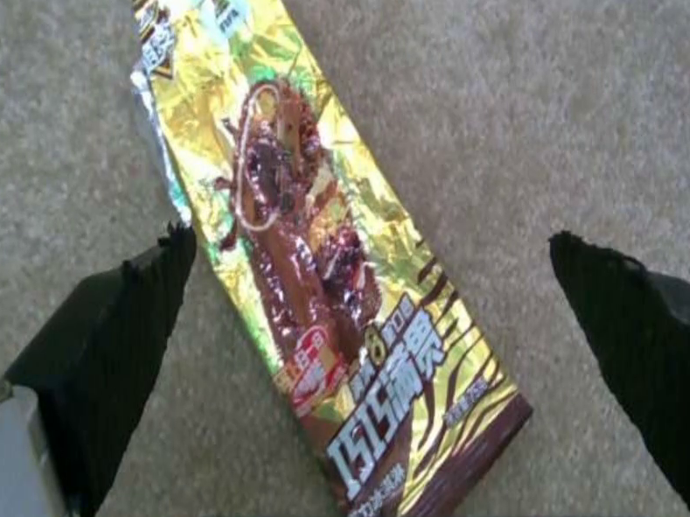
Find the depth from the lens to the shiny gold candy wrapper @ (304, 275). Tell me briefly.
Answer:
About 16.9 cm.
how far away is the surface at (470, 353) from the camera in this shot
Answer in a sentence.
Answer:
I'd estimate 16.9 cm.
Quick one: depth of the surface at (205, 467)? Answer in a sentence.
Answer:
It's roughly 15.6 cm from the lens.
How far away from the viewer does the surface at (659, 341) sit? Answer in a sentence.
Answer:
That's 8.5 cm.
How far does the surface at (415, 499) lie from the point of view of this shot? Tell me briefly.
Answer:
Roughly 16.1 cm.
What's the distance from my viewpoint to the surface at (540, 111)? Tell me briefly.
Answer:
Somewhere near 21.5 cm.
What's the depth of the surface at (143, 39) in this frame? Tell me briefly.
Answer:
17.2 cm.
